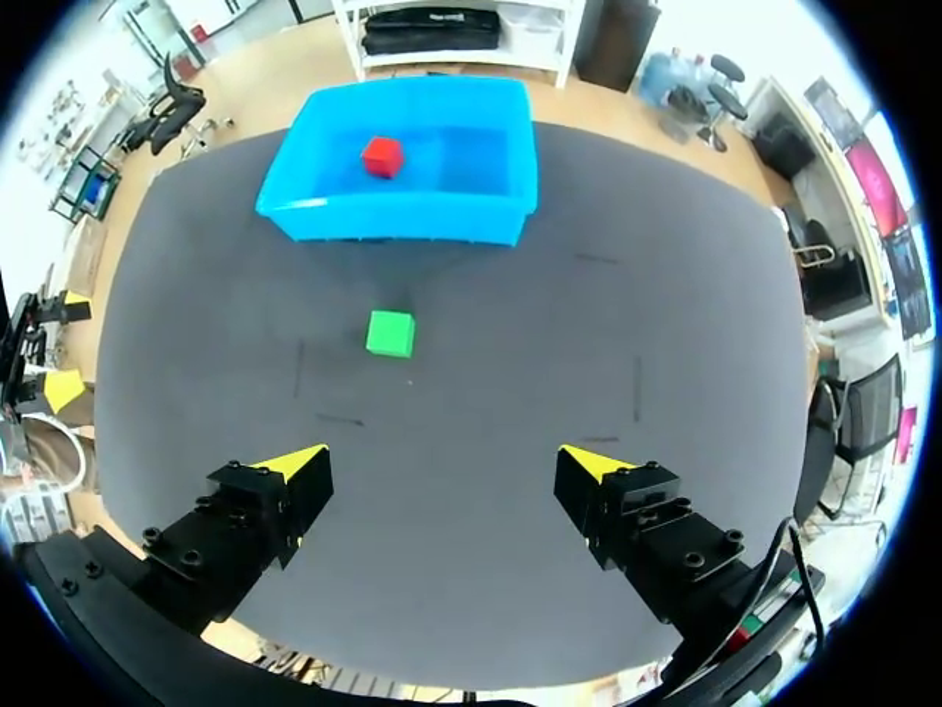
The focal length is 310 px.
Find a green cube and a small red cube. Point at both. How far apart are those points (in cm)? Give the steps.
Green cube: pixel (390, 335), depth: about 22.7 cm
Small red cube: pixel (384, 158), depth: about 25.1 cm
Gap across the image: about 16.8 cm
Depth gap = 25.1 - 22.7 = 2.4 cm
Straight-line distance = sqrt(gap across the image^2 + depth gap^2) = sqrt(16.8^2 + 2.4^2) = 17.0 cm
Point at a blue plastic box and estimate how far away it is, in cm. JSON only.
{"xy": [465, 180], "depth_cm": 27.6}
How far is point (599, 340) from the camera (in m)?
0.248
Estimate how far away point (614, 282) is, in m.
0.256
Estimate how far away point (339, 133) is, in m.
0.283
